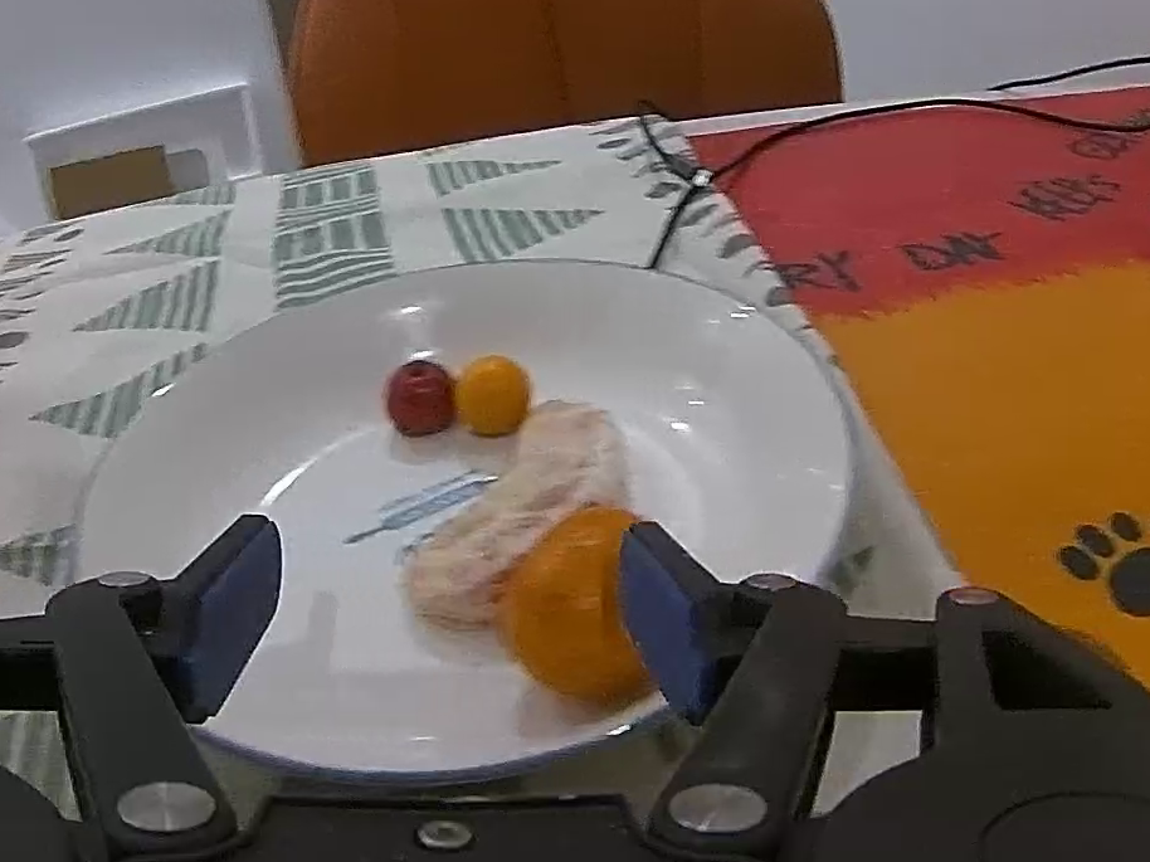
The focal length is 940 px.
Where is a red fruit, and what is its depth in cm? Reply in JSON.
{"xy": [420, 386], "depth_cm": 29.7}
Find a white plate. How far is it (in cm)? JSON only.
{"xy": [735, 433], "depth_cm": 25.0}
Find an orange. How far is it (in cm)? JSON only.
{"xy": [560, 597], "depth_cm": 19.1}
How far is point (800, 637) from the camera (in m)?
0.081
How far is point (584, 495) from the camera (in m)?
0.231
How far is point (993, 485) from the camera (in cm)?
24.5
